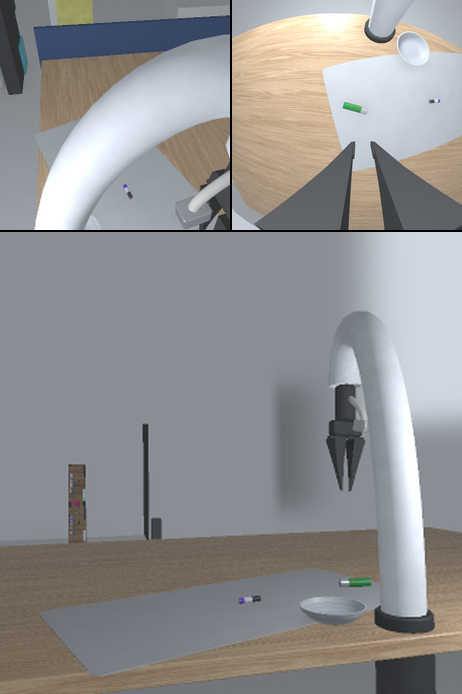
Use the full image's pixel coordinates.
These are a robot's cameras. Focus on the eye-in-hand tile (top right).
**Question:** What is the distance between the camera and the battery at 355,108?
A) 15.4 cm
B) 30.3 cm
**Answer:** B)

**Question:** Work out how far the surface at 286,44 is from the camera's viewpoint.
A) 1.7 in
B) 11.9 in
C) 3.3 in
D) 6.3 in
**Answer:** B)

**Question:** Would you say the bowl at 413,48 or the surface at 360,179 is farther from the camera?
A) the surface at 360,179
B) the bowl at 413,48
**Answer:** A)

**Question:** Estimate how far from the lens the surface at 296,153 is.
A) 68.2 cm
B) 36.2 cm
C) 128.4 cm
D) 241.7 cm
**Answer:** B)

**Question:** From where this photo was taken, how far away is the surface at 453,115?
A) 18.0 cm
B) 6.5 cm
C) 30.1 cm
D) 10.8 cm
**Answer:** C)

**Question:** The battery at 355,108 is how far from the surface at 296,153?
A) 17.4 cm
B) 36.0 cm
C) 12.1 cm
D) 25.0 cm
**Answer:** D)

